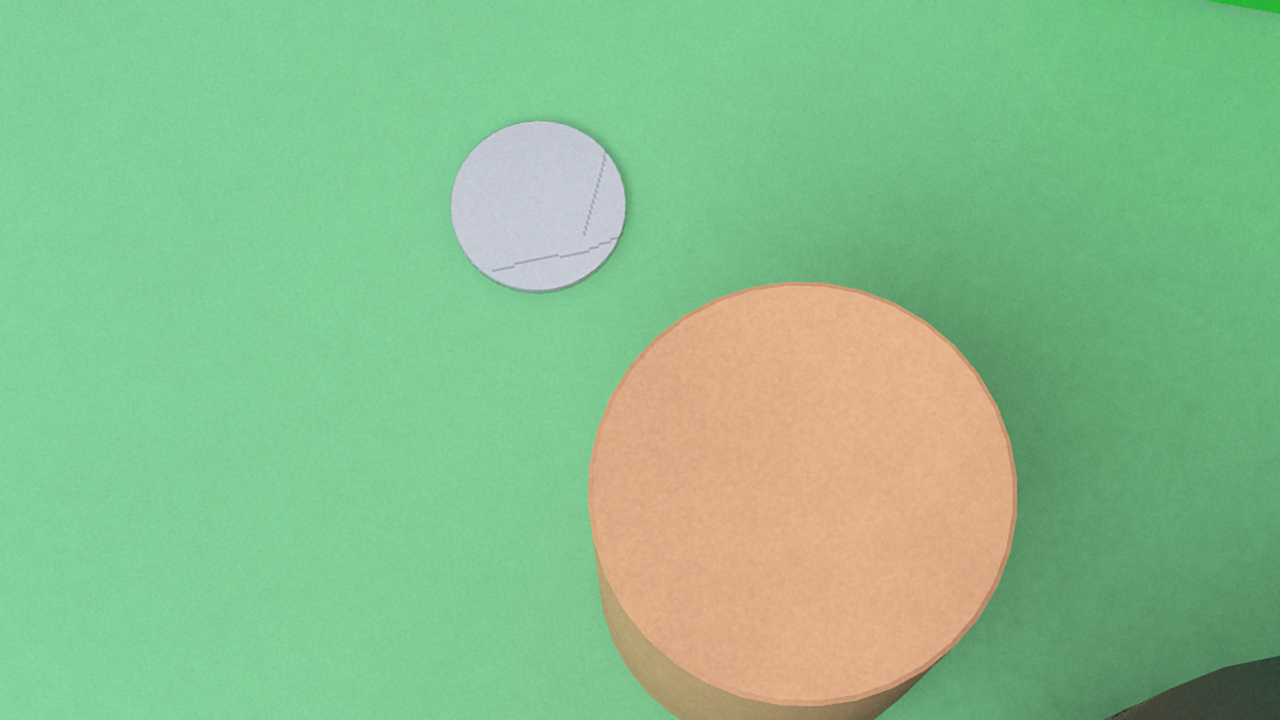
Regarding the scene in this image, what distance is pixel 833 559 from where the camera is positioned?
315mm

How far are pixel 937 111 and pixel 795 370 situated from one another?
0.298 feet

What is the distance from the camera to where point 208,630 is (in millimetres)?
384

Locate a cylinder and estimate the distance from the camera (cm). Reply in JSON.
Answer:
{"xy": [797, 505], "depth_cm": 31.6}

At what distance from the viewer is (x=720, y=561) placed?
31.5 cm

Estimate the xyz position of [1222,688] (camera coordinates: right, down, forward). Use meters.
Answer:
(0.050, 0.028, 0.240)

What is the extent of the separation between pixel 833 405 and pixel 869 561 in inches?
0.72

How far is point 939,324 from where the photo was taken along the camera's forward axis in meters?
0.39

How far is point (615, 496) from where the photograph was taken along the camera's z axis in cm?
31.7

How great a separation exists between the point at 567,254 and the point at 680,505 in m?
0.08

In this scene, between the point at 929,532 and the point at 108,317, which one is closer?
the point at 929,532

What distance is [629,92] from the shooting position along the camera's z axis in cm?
40.0

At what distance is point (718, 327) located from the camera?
1.052 ft

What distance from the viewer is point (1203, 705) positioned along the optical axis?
0.24 meters

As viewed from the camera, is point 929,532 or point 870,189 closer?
point 929,532

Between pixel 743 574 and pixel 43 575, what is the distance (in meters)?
0.12

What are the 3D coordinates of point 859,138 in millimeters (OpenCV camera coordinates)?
(31, -32, 398)

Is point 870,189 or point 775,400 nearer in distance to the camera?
point 775,400
